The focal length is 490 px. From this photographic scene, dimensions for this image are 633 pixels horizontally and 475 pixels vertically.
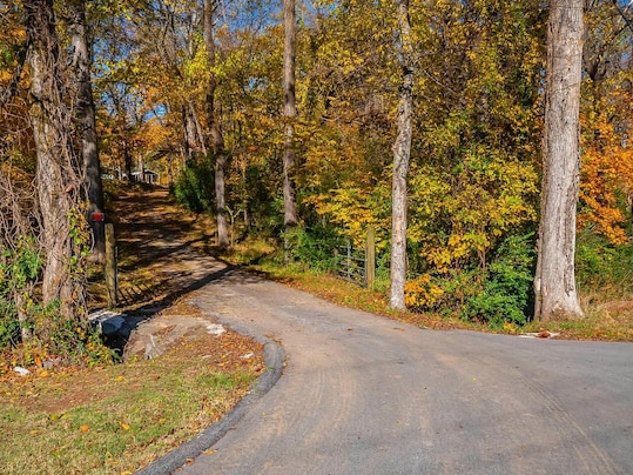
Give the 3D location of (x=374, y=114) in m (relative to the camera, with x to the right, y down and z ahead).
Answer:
(1.97, -4.23, 16.86)

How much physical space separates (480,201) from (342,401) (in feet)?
25.2

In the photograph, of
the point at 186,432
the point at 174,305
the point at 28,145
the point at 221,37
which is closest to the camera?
the point at 186,432

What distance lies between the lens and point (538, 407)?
196 inches

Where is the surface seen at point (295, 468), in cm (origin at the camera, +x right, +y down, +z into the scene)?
(-17, 179, 377)

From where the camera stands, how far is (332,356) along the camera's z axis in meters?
6.94

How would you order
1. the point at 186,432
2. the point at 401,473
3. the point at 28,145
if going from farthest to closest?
the point at 28,145 → the point at 186,432 → the point at 401,473

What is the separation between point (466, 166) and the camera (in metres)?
11.9

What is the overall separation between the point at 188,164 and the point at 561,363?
2700 cm

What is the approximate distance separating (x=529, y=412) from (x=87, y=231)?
21.4 feet

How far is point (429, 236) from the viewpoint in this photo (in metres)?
12.0

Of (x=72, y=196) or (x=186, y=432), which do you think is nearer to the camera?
(x=186, y=432)

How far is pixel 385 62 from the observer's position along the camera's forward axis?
1178 centimetres

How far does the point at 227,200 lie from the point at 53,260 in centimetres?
1657

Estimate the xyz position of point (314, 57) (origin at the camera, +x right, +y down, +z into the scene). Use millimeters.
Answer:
(-109, -7310, 19728)

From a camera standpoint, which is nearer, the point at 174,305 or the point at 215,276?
the point at 174,305

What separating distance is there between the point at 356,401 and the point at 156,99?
70.5 feet

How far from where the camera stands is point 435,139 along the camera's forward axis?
12.3m

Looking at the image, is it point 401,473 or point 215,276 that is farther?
point 215,276

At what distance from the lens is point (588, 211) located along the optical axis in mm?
15205

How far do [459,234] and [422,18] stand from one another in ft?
16.5

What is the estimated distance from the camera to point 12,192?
7.36 m

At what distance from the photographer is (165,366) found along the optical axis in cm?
678
